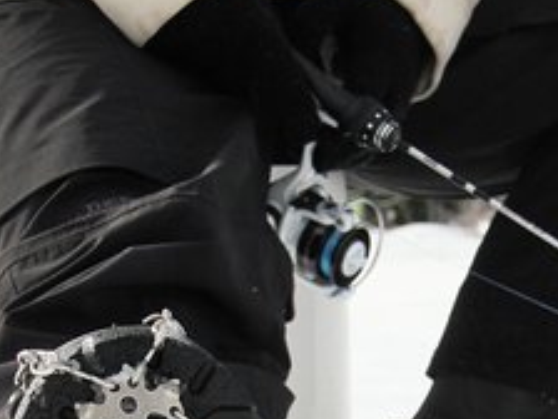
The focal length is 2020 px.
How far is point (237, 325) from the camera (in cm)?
105.5
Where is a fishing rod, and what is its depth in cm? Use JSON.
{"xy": [389, 140], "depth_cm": 126.1}
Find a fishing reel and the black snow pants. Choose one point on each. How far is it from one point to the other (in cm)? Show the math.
Fishing reel: pixel (325, 225), depth ≈ 126.0 cm
Black snow pants: pixel (529, 110), depth ≈ 148.3 cm
Offset in the image plane ≈ 16.6 cm
Depth offset = 148.3 - 126.0 = 22.3 cm
Distance = sqrt(offset in the image plane^2 + depth offset^2) = sqrt(16.6^2 + 22.3^2) = 27.8 cm
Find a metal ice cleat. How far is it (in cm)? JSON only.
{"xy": [130, 405], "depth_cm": 94.4}
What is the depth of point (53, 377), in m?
0.93
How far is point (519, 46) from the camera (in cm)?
147.7
